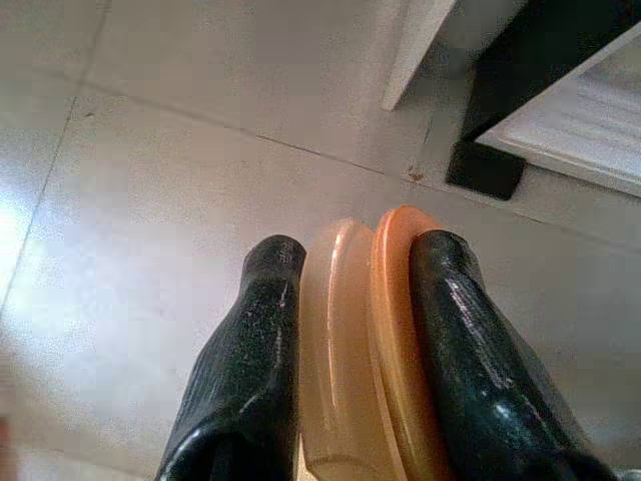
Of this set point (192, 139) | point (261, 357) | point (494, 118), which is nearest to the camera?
point (261, 357)

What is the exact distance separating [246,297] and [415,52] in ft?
1.786

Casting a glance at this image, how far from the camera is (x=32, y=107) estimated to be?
0.679 metres

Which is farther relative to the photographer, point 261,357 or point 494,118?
point 494,118

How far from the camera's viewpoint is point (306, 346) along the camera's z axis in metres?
0.077

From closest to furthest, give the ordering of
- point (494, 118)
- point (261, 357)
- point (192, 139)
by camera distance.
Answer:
point (261, 357), point (494, 118), point (192, 139)

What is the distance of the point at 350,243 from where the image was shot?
0.092m

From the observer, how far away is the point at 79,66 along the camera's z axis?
691 mm

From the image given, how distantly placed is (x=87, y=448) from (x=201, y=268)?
0.345 metres

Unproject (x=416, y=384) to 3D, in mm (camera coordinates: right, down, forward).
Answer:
(15, 24, 67)

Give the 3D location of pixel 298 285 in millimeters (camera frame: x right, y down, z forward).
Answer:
(-5, 9, 84)

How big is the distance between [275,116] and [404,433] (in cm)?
68.7

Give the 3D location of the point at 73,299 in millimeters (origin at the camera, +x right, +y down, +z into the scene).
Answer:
(-411, 99, 666)

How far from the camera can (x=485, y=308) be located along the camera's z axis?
0.223 ft

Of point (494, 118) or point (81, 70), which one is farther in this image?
point (81, 70)

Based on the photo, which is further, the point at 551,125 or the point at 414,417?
the point at 551,125

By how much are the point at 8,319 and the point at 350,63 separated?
708 mm

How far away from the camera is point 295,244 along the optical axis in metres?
0.099

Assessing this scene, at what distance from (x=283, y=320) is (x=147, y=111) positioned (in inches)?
28.37

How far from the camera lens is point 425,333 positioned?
71mm

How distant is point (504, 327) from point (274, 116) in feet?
2.241

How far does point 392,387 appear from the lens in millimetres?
68

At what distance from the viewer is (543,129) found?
0.637 meters
